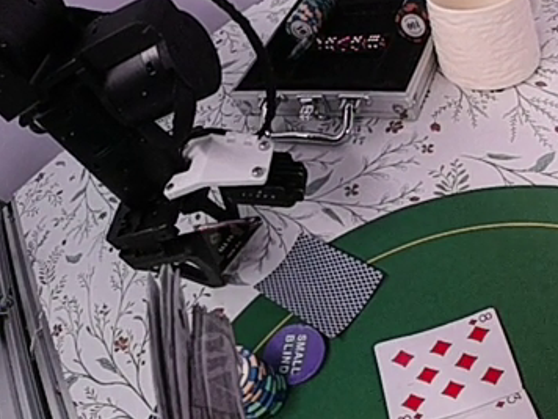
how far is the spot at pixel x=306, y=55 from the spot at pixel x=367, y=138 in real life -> 0.159 m
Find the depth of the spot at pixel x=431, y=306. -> 0.349 m
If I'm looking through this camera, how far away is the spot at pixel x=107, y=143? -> 0.338 m
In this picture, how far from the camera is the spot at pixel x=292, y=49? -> 0.606 m
